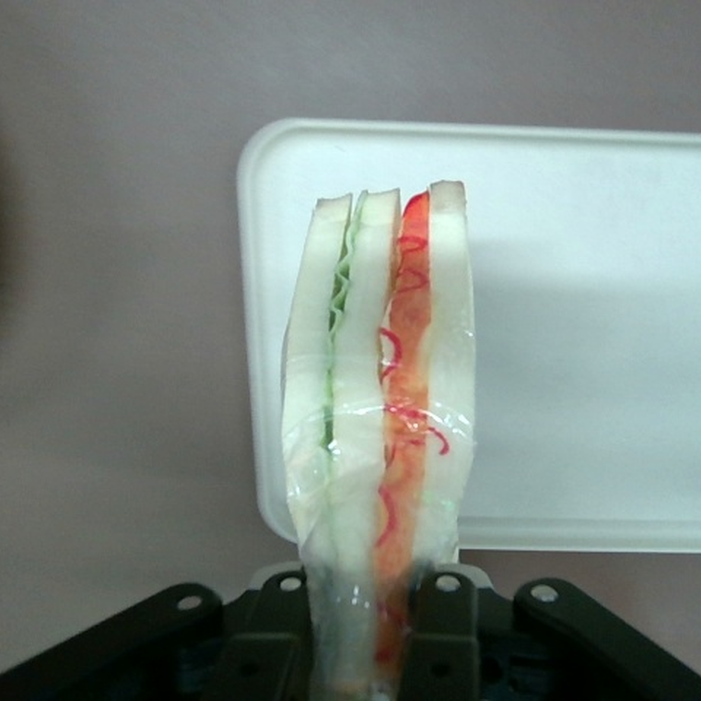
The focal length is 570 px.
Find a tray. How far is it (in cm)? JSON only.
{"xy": [679, 285], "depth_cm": 33.5}
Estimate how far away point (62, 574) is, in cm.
40.0
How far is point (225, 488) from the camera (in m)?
0.379
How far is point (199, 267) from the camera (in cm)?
33.2
